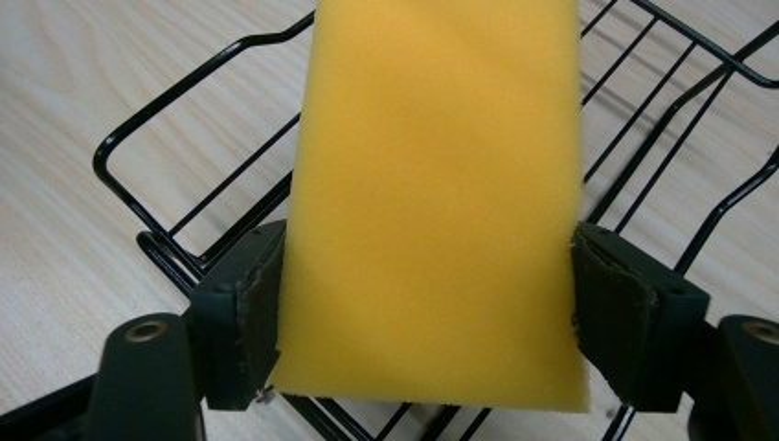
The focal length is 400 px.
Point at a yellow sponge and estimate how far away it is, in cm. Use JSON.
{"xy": [425, 313], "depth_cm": 8.9}
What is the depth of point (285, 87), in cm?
18.1
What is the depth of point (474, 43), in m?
0.096
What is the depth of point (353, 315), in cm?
8.9
